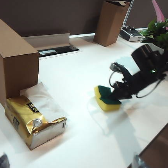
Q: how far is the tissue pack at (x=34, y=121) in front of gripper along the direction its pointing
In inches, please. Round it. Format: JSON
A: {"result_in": 10}
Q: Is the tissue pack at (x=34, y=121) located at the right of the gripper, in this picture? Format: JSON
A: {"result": false}
